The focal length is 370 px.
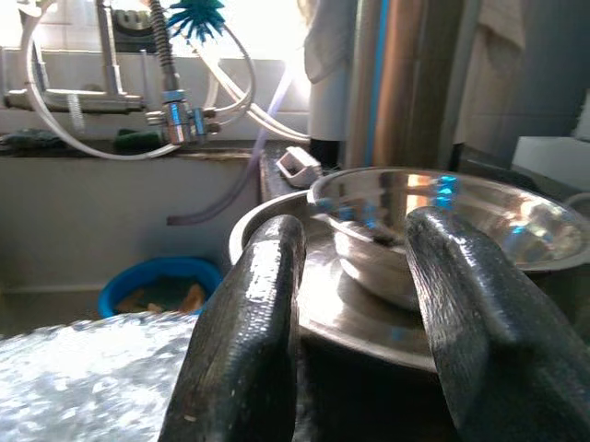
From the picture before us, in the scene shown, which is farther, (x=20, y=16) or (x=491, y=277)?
(x=20, y=16)

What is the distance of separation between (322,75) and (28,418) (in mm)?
380

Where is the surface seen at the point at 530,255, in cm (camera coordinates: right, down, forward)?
(12.4, 2.1, 18.7)

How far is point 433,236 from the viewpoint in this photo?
0.271 feet

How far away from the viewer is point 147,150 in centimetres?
49.7

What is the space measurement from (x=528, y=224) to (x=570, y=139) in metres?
0.336

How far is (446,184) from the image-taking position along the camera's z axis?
0.232 m

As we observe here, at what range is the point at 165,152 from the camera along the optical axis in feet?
1.629

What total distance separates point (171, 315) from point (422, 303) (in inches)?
3.84

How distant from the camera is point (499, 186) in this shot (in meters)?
0.220

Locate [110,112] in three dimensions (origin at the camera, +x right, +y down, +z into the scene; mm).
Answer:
(-247, -140, 487)

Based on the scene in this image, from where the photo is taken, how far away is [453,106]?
0.332 metres

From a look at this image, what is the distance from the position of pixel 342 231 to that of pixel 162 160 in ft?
1.285

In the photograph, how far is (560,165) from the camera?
0.448 metres

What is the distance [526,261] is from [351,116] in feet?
0.703

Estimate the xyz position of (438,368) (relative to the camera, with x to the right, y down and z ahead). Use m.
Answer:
(0.030, 0.031, 0.073)

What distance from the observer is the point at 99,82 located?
1.686 ft

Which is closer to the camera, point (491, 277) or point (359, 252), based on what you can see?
point (491, 277)

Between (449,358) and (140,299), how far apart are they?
1.648ft

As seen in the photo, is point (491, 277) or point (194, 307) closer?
point (491, 277)

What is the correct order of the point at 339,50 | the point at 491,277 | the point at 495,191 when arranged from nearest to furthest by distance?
the point at 491,277
the point at 495,191
the point at 339,50

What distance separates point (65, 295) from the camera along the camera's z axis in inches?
21.28

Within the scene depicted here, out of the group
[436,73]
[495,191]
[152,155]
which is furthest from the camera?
[152,155]
